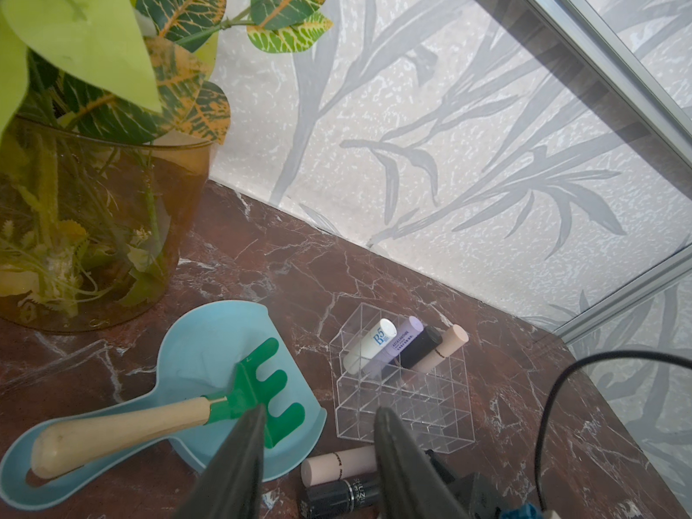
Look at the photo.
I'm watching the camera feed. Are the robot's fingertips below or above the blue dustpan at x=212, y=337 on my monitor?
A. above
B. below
B
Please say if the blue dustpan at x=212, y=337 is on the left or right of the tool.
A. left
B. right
A
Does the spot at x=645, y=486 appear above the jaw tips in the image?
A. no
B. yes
A
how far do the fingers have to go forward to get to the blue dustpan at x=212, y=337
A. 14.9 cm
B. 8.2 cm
A
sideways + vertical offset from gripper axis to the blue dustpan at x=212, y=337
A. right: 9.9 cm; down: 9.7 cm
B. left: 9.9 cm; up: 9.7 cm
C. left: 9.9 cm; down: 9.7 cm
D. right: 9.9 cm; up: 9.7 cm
C
